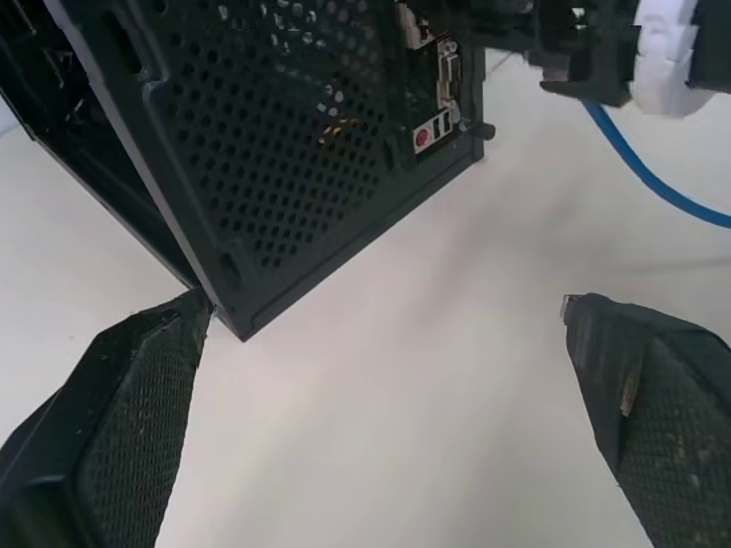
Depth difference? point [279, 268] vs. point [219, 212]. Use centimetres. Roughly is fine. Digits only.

4

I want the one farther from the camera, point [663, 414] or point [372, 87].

point [372, 87]

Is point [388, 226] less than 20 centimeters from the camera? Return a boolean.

false

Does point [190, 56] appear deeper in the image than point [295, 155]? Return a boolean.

false

